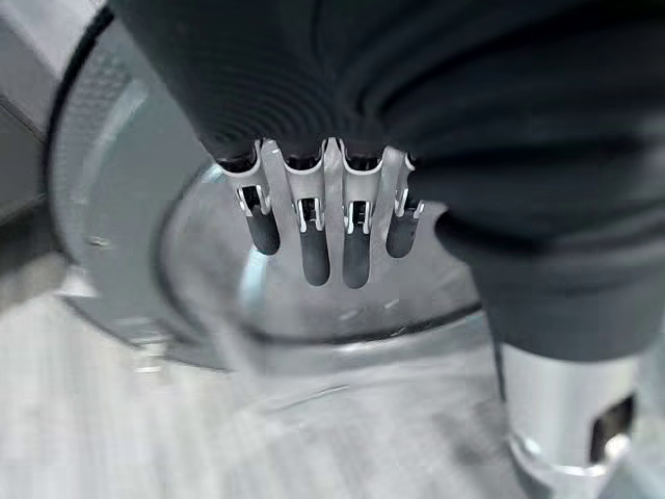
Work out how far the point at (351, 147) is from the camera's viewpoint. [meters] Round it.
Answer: 0.10m from the camera.
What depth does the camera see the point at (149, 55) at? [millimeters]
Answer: About 71mm.
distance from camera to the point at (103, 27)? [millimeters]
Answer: 135mm.
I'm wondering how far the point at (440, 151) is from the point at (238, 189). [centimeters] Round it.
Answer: Approximately 10cm.
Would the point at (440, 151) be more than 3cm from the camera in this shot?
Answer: Yep.
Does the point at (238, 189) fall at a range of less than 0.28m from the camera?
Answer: Yep.
